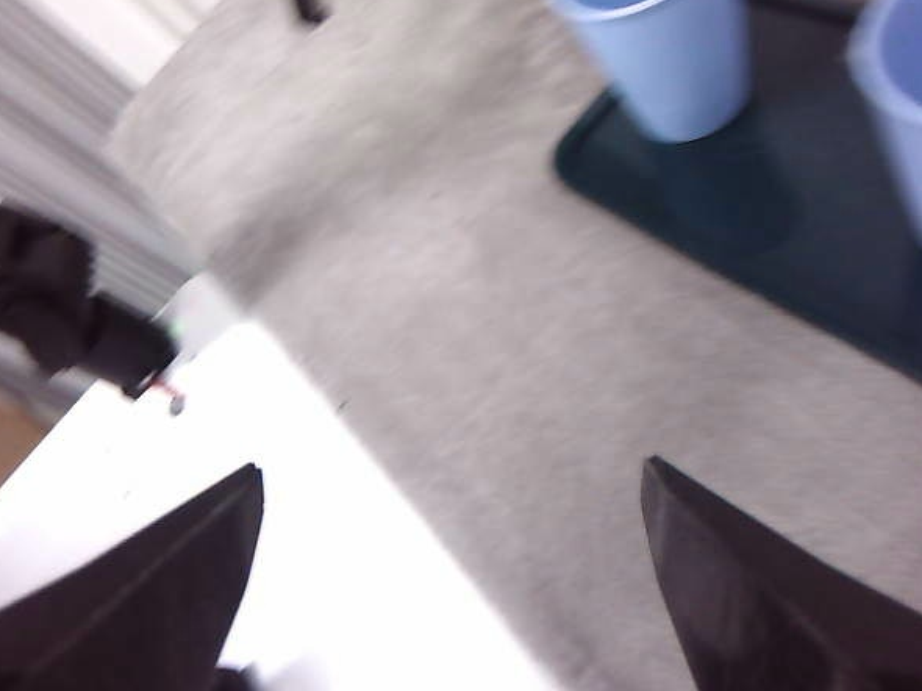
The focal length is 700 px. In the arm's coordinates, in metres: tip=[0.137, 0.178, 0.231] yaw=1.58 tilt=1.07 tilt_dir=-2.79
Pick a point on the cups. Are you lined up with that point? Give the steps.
Cups: pixel (658, 27)
Spot straight below the gripper: (736, 658)
Gap right in the picture ~ 0.042 m (as if seen from straight overhead; perspective puts the point's pixel left of the landing spot)
Gap up in the picture ~ 0.235 m
Picture right, in the arm's axes = (cos(yaw), sin(yaw)) = (cos(1.58), sin(1.58)) = (-0.009, 1.000)
Picture up, in the arm's axes = (-sin(yaw), cos(yaw)) = (-1.000, -0.009)
Move = gap right * picture right + gap up * picture up = 0.042 * (-0.009, 1.000) + 0.235 * (-1.000, -0.009) = (-0.235, 0.040) m
Target = tip + move = (0.137, 0.178) + (-0.235, 0.040) = (-0.098, 0.218) m
Length of the move = sqrt((-0.235)**2 + 0.040**2) = 0.238 m
Lined up (within 0.02 m)? 0.238 >= 0.02, so no
